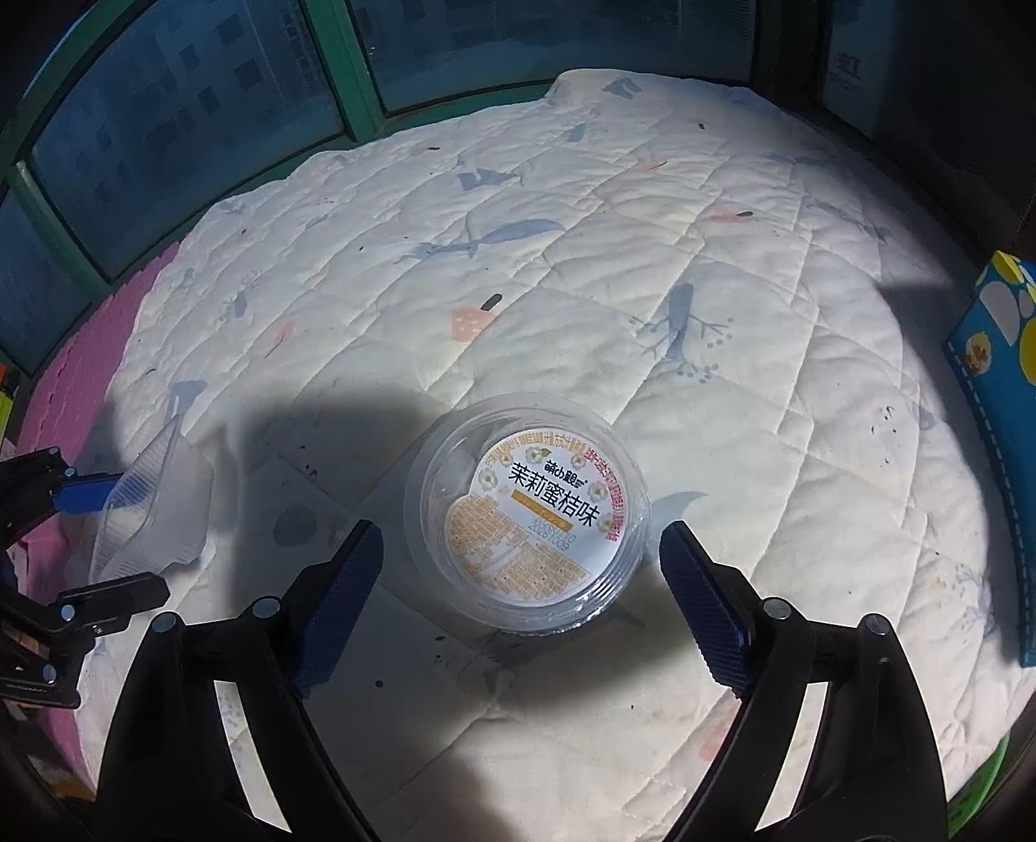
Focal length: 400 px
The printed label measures 0.043 metres across.
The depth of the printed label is 0.102 metres.
